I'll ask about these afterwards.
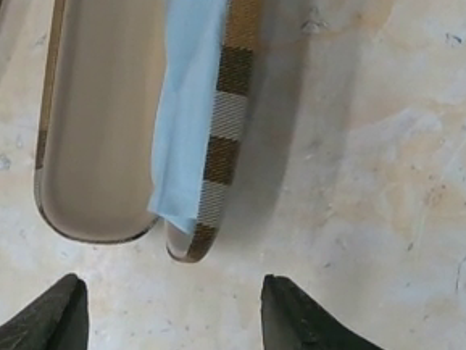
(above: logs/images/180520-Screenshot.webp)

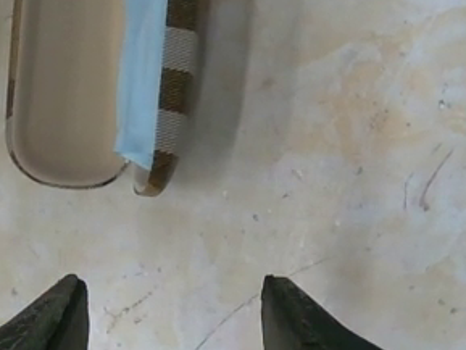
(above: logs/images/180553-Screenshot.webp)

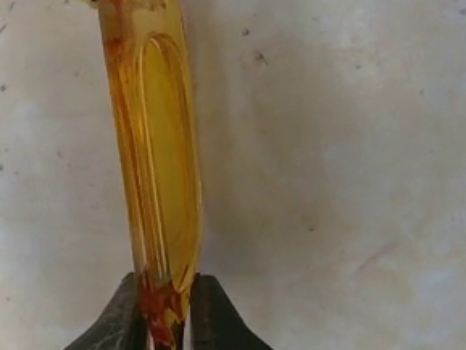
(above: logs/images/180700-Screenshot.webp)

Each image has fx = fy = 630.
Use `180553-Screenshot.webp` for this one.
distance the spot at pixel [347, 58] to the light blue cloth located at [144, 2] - 0.093 meters
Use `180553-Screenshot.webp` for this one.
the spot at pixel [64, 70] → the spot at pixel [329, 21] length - 0.123 meters
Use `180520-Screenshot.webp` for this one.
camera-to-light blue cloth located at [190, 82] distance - 0.251 meters
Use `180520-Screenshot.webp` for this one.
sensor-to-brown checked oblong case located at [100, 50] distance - 0.275 meters
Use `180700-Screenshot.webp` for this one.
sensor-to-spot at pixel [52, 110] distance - 0.156 meters
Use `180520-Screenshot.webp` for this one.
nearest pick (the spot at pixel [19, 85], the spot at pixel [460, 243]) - the spot at pixel [460, 243]
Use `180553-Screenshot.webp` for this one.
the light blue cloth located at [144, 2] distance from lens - 0.282 meters
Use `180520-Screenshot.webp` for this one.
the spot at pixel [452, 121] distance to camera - 0.256 meters
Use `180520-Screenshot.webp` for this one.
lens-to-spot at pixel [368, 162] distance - 0.266 meters
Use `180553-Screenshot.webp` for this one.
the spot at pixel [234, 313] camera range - 0.289 meters
